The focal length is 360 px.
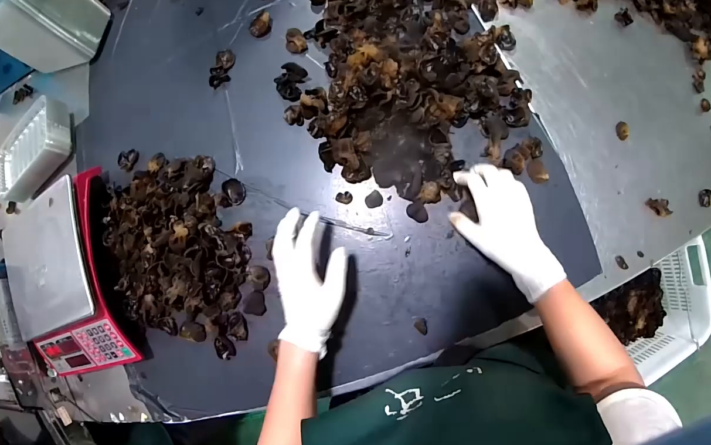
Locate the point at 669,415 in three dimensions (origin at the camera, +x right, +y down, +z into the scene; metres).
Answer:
(0.263, 0.179, 0.188)

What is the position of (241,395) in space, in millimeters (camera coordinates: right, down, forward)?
(-181, 265, 489)

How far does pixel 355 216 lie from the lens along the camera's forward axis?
1.541 ft

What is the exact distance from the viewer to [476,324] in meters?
0.448

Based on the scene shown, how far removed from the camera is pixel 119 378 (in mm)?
513

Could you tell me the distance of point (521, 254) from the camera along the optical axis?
36.5 cm

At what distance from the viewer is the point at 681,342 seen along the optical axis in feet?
2.102

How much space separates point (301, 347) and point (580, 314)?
308mm

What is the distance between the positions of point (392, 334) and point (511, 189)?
239 mm

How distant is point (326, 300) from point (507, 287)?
0.236 m

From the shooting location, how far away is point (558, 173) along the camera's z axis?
17.15 inches

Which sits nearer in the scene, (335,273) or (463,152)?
(335,273)

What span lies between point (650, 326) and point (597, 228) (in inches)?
26.07

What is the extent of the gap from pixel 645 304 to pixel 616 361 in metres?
0.712

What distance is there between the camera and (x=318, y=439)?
0.294m

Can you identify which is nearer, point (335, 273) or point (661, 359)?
point (335, 273)

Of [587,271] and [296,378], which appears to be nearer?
[296,378]

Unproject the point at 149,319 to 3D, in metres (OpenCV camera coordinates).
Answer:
(-0.334, 0.159, 0.497)

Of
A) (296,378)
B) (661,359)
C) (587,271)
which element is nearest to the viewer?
(296,378)

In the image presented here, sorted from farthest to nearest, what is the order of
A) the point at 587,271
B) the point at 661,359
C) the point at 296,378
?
the point at 661,359 > the point at 587,271 > the point at 296,378

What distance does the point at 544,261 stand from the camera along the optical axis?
1.171ft

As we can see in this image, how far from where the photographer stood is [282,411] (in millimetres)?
368

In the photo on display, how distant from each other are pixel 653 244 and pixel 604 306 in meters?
0.476
